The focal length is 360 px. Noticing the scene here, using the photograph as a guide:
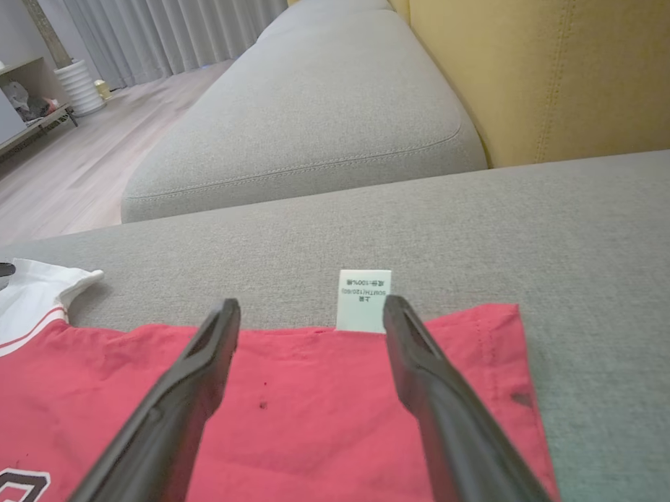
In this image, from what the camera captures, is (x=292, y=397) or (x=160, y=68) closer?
(x=292, y=397)

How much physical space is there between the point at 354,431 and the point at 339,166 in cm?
38.3

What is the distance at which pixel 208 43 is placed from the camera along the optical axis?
10.733 feet

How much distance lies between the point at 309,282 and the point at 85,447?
147 mm

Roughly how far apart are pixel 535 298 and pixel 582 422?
0.214 ft

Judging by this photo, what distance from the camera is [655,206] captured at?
0.24 meters

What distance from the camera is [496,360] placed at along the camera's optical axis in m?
0.15

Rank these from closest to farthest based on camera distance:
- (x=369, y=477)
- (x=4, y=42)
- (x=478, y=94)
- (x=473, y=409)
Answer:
(x=473, y=409) < (x=369, y=477) < (x=478, y=94) < (x=4, y=42)

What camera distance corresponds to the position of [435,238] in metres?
0.24

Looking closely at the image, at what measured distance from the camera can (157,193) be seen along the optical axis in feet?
1.70

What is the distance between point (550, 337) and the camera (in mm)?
168

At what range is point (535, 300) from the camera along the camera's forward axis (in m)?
0.19

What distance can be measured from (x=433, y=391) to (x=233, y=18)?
3815 mm

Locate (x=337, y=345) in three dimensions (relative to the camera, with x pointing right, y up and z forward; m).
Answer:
(0.001, -0.047, 0.175)

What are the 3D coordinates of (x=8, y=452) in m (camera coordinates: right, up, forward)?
(-0.172, -0.106, 0.161)

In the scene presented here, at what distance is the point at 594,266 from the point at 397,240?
10.9 centimetres

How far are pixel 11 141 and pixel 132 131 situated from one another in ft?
2.52

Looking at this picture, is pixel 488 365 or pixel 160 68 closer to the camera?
pixel 488 365

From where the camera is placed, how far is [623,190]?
260mm

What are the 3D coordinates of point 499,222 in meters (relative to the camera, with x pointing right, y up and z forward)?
(0.109, 0.018, 0.246)

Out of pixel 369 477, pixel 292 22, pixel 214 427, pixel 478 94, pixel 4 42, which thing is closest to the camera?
pixel 369 477

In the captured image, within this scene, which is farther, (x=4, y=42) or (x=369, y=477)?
(x=4, y=42)

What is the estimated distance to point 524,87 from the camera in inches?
16.31
